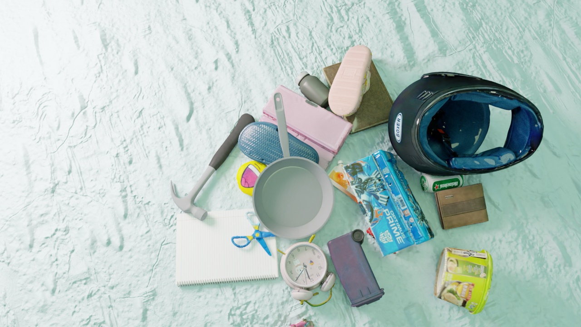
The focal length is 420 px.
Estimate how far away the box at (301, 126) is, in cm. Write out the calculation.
Edge pixels: (268, 100), (341, 147)
Physical span across the line of sight ≈ 22.9 cm
Apparent span = √((341 − 268)² + (147 − 100)²) = 87 px
Depth = focal length × physical span / apparent span = 420 × 22.9 / 87 = 110.6 cm
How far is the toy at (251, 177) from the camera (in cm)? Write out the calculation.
Edge pixels: (257, 161), (242, 192)
Physical span across the line of sight ≈ 8.8 cm
Apparent span = √((257 − 242)² + (192 − 161)²) = 34 px
Depth = focal length × physical span / apparent span = 420 × 8.8 / 34 = 108.7 cm
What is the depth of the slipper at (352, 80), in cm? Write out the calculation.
Edge pixels: (367, 47), (336, 114)
Physical span across the line of sight ≈ 19.5 cm
Apparent span = √((367 − 336)² + (114 − 47)²) = 74 px
Depth = focal length × physical span / apparent span = 420 × 19.5 / 74 = 110.7 cm
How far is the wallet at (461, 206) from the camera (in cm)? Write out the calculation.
Edge pixels: (438, 211), (485, 201)
Physical span across the line of sight ≈ 12.1 cm
Apparent span = √((485 − 438)² + (211 − 201)²) = 48 px
Depth = focal length × physical span / apparent span = 420 × 12.1 / 48 = 105.9 cm
